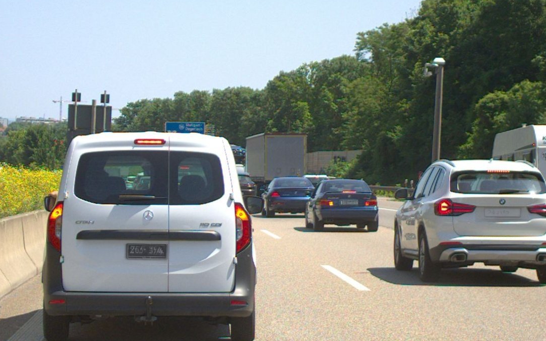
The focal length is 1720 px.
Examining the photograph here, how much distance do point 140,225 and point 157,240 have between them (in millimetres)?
188

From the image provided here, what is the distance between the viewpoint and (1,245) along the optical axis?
19808 mm

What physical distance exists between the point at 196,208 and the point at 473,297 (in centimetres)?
799

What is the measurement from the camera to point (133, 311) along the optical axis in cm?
1343

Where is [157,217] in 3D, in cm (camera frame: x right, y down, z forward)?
(-91, 36, 1355)

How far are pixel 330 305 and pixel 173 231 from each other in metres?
5.82

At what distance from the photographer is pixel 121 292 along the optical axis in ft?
44.6

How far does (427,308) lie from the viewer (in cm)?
1911

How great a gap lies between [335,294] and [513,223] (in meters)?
2.84

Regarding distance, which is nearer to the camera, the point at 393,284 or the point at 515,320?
the point at 515,320

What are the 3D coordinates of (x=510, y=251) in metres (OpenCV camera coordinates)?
(3.05, 1.04, 22.31)

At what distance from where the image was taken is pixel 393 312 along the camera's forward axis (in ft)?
60.0

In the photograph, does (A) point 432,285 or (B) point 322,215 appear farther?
(B) point 322,215

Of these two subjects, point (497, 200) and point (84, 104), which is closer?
point (497, 200)

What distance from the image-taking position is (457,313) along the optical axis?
1841 centimetres

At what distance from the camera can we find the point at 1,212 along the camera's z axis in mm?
20233

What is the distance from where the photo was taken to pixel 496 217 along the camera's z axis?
73.3 ft

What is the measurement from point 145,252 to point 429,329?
391cm

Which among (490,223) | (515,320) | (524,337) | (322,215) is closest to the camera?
(524,337)

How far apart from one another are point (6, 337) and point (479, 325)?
4826mm

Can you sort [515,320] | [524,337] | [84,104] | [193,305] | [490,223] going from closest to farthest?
[193,305]
[524,337]
[515,320]
[490,223]
[84,104]

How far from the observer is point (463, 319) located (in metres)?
17.7

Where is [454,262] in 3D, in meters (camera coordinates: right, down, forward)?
(2.38, 1.20, 22.68)
